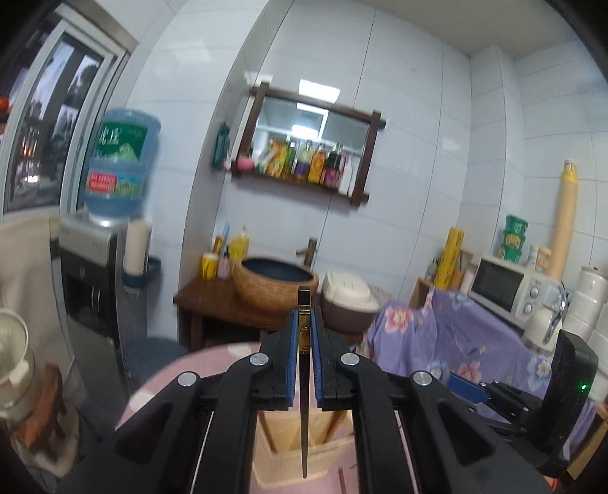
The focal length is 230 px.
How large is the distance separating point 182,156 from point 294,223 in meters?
0.681

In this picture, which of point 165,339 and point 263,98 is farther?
point 263,98

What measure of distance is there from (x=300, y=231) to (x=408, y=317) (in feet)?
2.331

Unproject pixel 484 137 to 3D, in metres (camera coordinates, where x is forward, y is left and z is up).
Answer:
(1.053, -1.198, 0.785)

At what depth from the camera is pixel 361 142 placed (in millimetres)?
1194

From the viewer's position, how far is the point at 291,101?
3.542ft

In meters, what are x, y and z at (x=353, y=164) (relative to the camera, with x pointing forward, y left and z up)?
(1.203, -0.270, 0.500)

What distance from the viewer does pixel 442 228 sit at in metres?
1.332

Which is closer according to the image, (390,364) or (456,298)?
(390,364)

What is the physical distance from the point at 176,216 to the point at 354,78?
1.250 meters

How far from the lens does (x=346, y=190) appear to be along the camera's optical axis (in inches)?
45.58

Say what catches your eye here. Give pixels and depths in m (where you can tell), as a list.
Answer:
- cream utensil basket (288, 452)
- wooden side table (213, 300): 0.890 m
- water dispenser (95, 277)
- black chopstick (304, 410)
- woven basin (275, 281)

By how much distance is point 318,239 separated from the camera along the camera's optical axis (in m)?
1.283

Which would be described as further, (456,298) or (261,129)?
(261,129)

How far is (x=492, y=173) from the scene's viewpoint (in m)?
1.008

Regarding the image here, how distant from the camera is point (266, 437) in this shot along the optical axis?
258 mm

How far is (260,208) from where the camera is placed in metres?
1.220

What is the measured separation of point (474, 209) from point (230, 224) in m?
1.483
